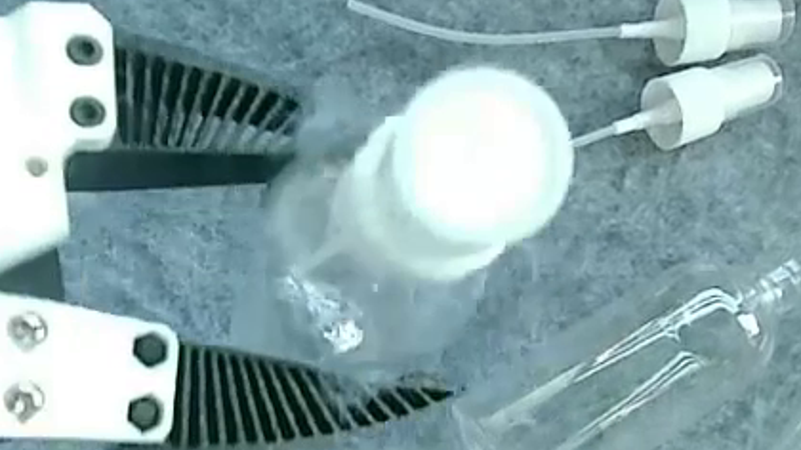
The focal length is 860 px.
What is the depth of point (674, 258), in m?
0.279
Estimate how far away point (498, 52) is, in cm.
28.6
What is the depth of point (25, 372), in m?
0.120
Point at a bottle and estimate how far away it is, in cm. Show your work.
Location: (624, 378)
Edge pixels: (602, 311), (678, 430)
Span in pixels = √((678 − 602)² + (430 − 311)²) = 141 px
Actual span ≈ 4.4 cm
Distance = focal length × actual span / span in pixels = 860 × 4.4 / 141 = 26.8 cm
